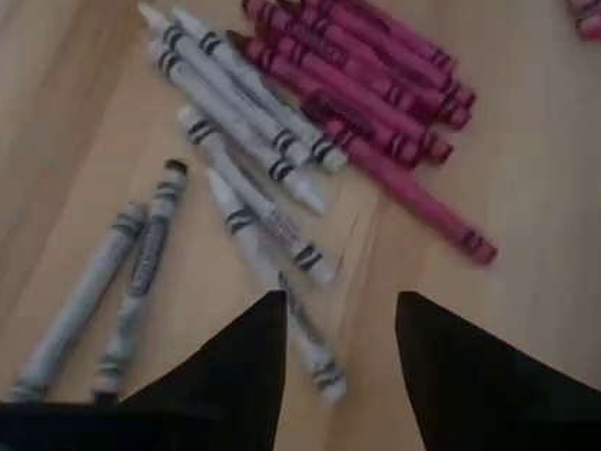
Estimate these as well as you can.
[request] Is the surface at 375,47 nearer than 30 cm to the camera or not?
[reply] yep
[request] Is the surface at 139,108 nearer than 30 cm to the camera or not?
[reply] yep
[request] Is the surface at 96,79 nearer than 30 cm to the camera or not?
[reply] yep
